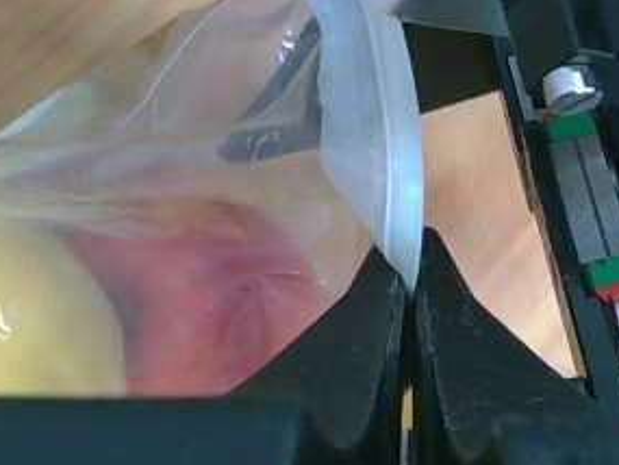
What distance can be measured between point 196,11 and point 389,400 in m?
0.254

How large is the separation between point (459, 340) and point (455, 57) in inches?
5.25

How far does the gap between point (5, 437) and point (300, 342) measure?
6.3cm

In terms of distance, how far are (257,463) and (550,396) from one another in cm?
5.3

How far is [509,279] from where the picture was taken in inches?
13.34

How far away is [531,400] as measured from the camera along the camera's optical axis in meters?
0.079

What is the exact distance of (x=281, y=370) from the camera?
89 millimetres

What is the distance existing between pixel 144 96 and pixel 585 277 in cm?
21.7

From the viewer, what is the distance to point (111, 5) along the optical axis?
304mm

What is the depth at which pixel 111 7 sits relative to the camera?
0.304 metres

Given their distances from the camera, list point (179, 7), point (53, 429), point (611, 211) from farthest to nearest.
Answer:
point (179, 7), point (611, 211), point (53, 429)

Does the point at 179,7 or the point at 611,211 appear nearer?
the point at 611,211

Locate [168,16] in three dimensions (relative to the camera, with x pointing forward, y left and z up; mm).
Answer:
(308, 51, 78)

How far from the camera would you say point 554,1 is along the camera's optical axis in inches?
2.93

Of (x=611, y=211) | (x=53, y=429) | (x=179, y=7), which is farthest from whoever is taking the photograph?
(x=179, y=7)

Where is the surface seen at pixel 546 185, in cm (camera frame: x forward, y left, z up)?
(12.2, -3.5, 0.7)

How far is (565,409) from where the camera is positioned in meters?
0.077

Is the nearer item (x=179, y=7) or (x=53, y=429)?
(x=53, y=429)

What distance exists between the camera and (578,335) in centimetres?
11.9

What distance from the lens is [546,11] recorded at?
7.6 centimetres

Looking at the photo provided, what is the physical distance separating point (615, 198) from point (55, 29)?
0.763 ft

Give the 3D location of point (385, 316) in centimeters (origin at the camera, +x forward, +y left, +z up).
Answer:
(10.5, -0.9, -1.0)
